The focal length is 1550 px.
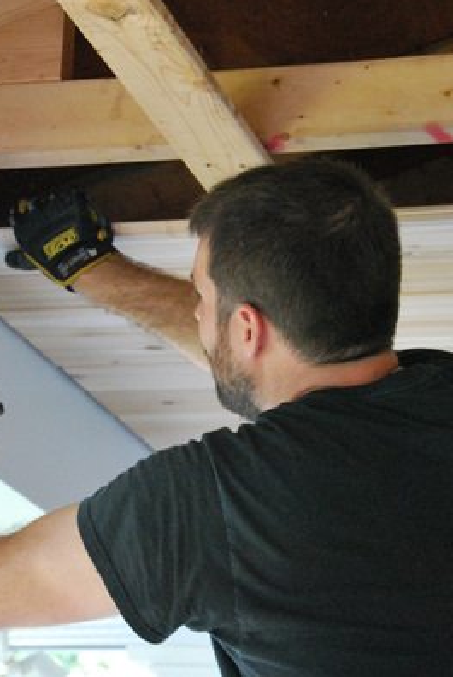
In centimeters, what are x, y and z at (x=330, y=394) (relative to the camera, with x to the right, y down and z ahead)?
(13, 7, 197)

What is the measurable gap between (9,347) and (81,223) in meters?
0.92

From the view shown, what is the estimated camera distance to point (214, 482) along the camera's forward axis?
6.17ft

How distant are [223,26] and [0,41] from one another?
0.56 metres

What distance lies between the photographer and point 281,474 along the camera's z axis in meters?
1.88

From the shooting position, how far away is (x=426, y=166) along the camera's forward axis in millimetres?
3289

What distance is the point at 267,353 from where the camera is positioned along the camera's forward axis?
207 centimetres

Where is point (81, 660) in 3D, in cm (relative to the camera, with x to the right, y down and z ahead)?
(-134, 297, 1416)

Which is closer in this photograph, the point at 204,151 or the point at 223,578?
the point at 223,578

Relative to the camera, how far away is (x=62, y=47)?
112 inches

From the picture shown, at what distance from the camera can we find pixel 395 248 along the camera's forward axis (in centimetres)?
211

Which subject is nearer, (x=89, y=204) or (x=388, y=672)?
(x=388, y=672)

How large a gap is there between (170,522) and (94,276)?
1.12 meters

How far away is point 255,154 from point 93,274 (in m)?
0.38

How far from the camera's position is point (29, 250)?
9.43 feet

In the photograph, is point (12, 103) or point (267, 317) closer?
point (267, 317)

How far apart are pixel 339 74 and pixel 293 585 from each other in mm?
1180

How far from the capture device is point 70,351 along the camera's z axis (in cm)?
385

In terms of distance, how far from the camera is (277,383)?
6.80 feet

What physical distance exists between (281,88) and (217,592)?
119 cm

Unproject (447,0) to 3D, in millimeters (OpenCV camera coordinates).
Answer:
(444, -681, 3145)
